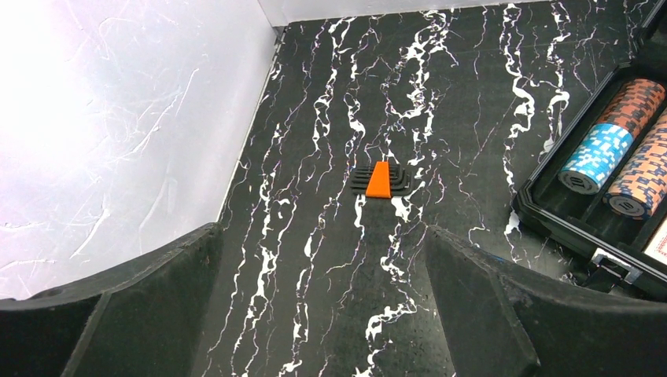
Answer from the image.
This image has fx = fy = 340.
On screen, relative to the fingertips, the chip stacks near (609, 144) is higher.
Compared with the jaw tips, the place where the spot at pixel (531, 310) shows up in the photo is lower.
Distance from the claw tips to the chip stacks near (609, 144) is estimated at 35.3 cm.
